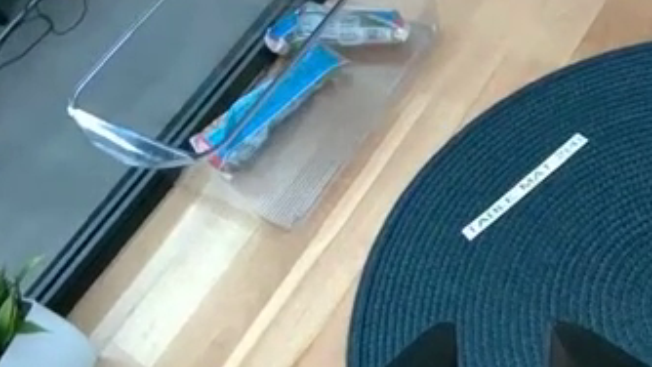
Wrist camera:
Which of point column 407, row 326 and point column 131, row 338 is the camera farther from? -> point column 131, row 338
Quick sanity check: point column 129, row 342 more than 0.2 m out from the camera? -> Yes
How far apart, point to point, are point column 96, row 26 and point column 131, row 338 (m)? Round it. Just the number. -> 2.67
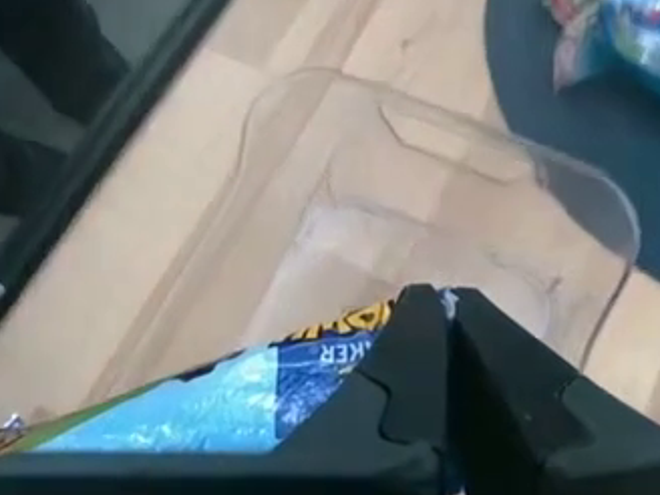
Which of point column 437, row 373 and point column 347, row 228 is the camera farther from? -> point column 347, row 228
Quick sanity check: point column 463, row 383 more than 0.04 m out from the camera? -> Yes
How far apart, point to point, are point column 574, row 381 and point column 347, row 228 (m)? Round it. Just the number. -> 0.30
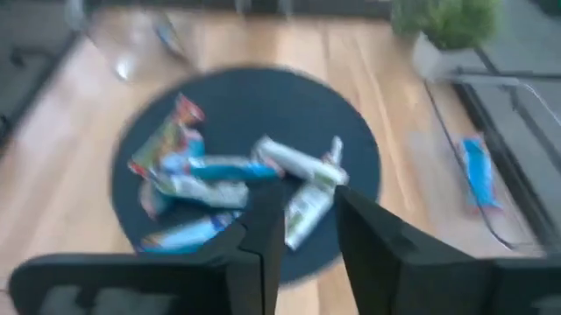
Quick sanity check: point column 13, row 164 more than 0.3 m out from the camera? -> Yes
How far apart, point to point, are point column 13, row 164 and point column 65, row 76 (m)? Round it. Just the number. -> 0.18
